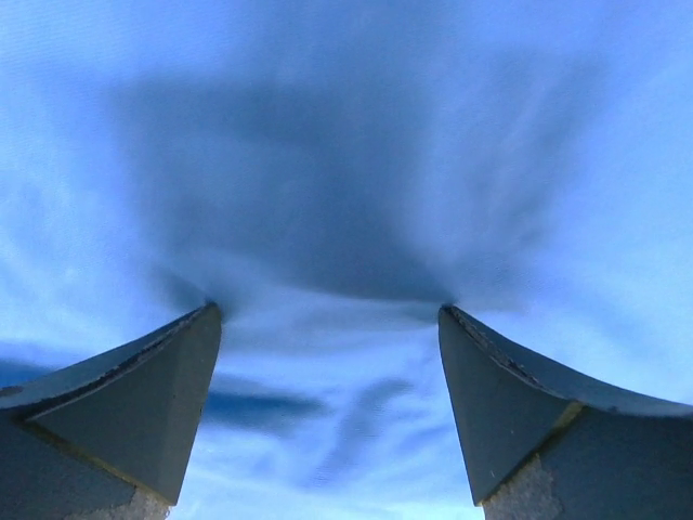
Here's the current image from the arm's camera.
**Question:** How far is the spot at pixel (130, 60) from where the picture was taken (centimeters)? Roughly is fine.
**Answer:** 9cm

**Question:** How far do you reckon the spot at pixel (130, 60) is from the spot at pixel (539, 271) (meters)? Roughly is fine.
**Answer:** 0.12m

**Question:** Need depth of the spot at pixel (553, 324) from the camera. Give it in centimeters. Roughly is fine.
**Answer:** 15cm

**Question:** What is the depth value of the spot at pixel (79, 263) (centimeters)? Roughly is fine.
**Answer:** 13cm

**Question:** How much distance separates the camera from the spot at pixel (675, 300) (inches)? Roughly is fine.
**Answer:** 6in

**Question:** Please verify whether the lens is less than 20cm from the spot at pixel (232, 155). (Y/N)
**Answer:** Y

